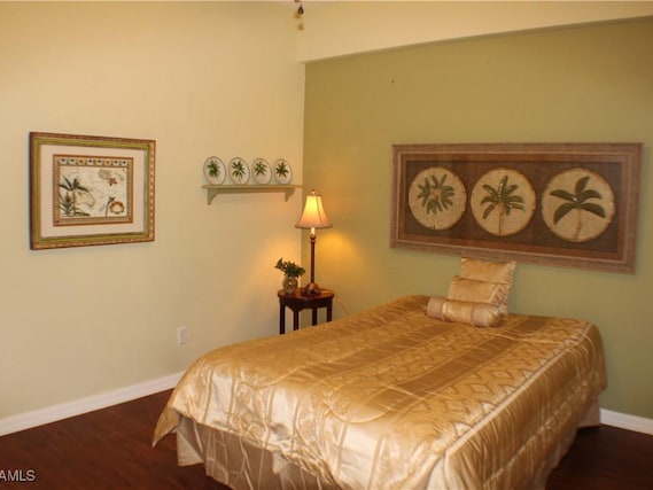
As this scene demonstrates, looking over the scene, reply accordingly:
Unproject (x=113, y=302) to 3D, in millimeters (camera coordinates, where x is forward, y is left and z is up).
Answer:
(3744, 1321, -355)

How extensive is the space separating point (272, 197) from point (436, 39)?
1.68 metres

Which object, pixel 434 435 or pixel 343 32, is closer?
pixel 434 435

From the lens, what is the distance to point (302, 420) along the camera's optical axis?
2.37m

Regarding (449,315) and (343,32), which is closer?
(449,315)

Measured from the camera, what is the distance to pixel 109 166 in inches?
142

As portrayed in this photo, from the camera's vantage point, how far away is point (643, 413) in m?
3.52

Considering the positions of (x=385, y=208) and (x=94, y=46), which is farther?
(x=385, y=208)

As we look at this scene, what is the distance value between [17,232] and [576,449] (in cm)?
323

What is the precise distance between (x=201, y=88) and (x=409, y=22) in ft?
4.87

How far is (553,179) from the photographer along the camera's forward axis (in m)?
3.68

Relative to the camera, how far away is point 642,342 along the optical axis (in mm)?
3491

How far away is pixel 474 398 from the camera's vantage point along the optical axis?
7.78ft

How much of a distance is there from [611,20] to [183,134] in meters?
2.67

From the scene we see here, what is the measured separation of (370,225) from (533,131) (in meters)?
1.37

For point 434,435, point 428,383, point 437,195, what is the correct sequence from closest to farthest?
point 434,435 < point 428,383 < point 437,195

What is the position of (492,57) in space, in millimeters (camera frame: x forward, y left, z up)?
(3880, -1064, 1197)

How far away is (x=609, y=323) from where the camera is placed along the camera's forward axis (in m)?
3.58

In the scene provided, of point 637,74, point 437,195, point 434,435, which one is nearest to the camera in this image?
point 434,435

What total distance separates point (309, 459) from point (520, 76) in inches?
106

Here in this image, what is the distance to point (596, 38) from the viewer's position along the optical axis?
3.51 metres

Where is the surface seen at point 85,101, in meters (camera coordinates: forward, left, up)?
(3.46, 1.38, 0.82)

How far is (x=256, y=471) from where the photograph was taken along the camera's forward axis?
2.59 metres
